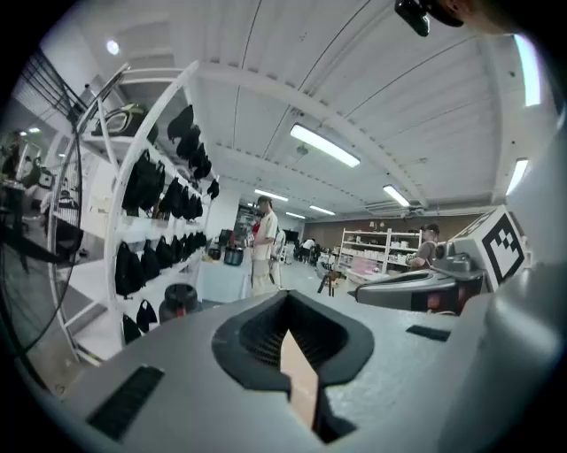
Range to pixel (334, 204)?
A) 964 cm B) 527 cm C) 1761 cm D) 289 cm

B

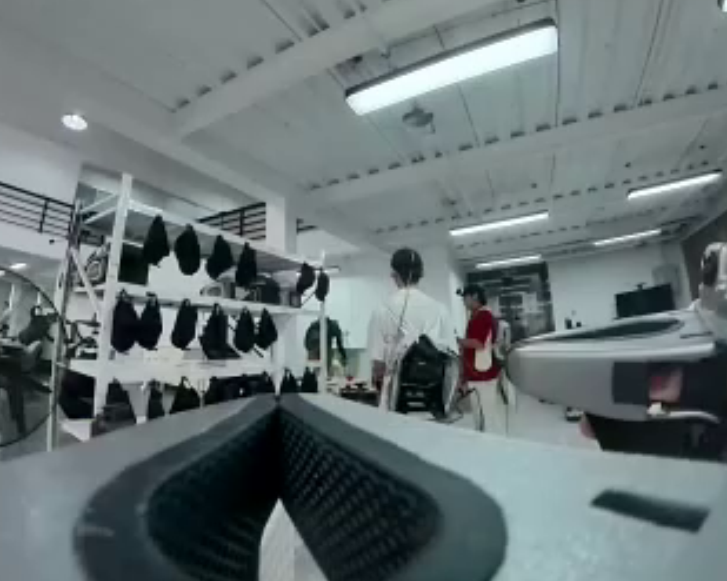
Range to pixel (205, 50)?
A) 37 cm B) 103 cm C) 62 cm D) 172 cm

D

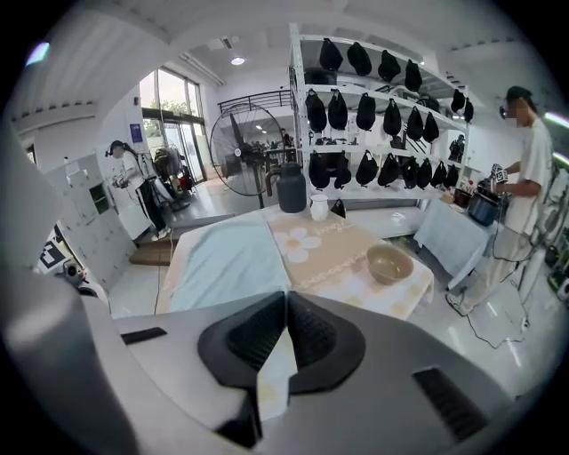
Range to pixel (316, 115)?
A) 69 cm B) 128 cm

A

